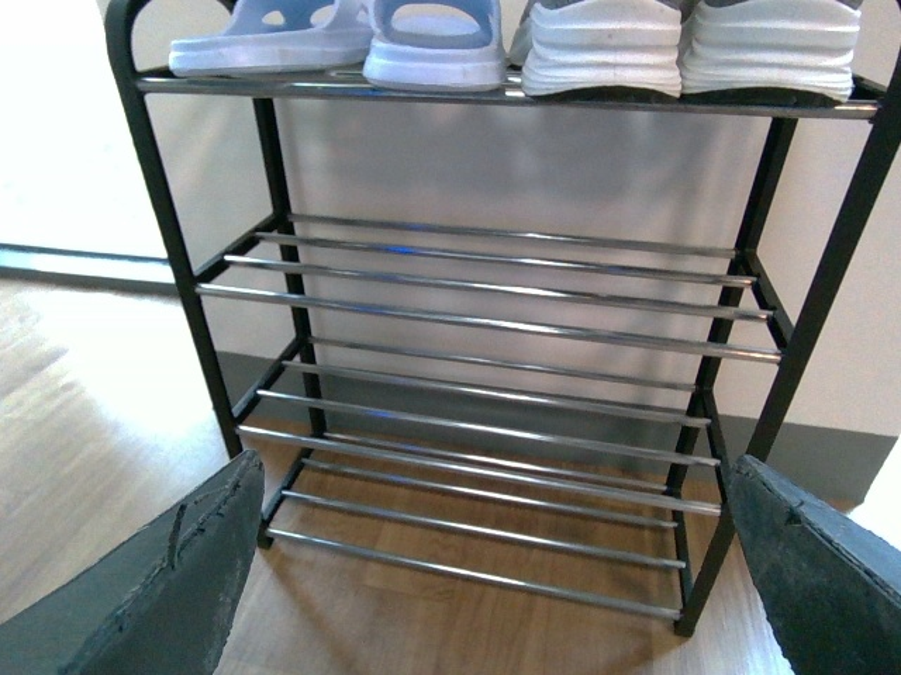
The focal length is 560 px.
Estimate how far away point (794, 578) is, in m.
0.082
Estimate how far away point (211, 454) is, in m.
0.857
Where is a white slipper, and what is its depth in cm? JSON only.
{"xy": [430, 49], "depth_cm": 34.6}
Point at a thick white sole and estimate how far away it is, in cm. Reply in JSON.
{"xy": [755, 42], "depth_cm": 29.3}
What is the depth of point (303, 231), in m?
0.673
